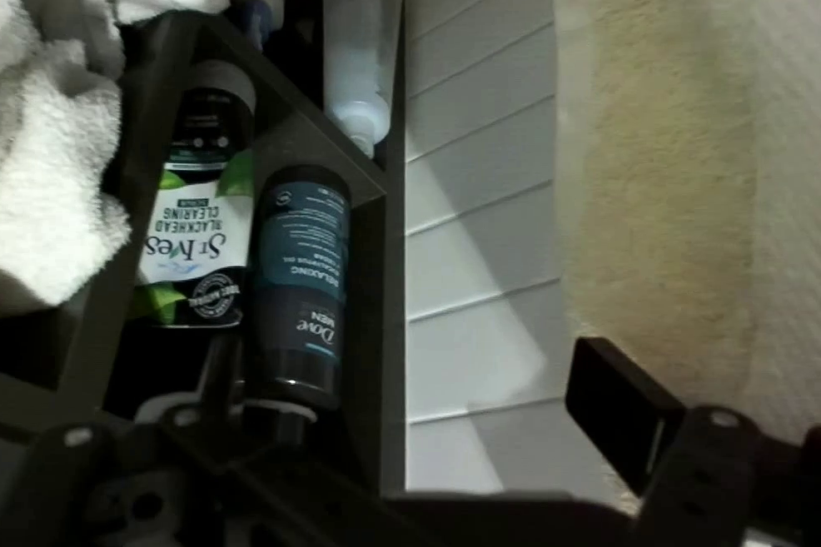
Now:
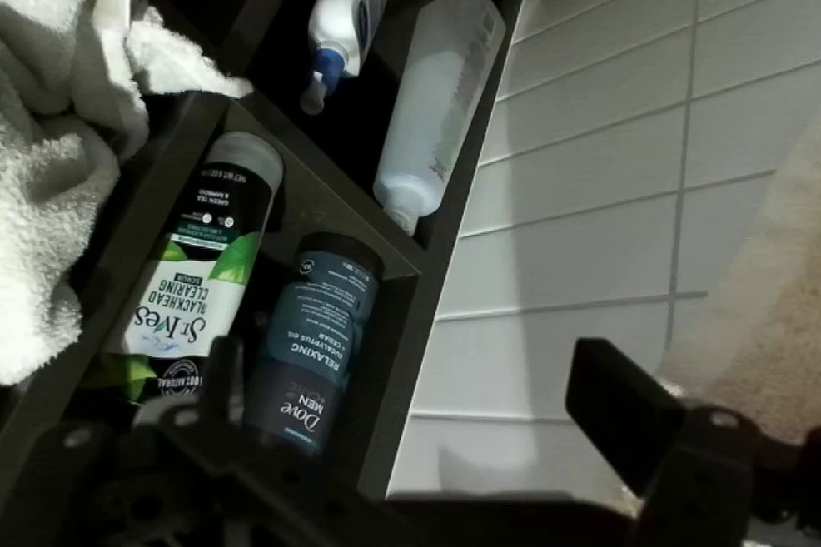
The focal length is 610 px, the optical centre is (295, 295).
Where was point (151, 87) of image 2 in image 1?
[122, 16]
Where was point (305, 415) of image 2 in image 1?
[321, 330]
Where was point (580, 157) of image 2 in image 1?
[503, 68]
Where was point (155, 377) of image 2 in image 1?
[184, 298]
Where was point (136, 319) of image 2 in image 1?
[148, 249]
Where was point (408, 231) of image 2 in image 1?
[368, 154]
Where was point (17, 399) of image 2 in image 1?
[74, 316]
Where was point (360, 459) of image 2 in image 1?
[376, 366]
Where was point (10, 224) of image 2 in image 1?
[47, 117]
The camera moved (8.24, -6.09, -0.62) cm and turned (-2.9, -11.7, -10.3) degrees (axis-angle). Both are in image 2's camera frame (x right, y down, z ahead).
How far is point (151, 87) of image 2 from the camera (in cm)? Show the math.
Match in image 1: (122, 16)
Lens distortion: small
With the camera's turn undone = (122, 16) rotated by (2.9, 11.7, 10.3) degrees = (302, -29)
Disparity in x = 302 − 151 = 151 px
Pixels from centre = 302 − 295 = 7 px
Depth = (focal length × move right − pixels from centre × move ahead) / disparity = (610 × 8.24 − 7 × (-0.62)) / 151 = (5026.4 − (-4.34)) / 151 = 5030.74 / 151 = 33.3 cm
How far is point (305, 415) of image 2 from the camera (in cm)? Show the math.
Match in image 1: (321, 330)
Lens distortion: small
With the camera's turn undone = (321, 330) rotated by (2.9, 11.7, 10.3) degrees = (444, 315)
Disparity in x = 444 − 305 = 139 px
Pixels from centre = 444 − 295 = 149 px
Depth = (focal length × move right − pixels from centre × move ahead) / disparity = (610 × 8.24 − 149 × (-0.62)) / 139 = (5026.4 − (-92.38)) / 139 = 5118.78 / 139 = 36.8 cm
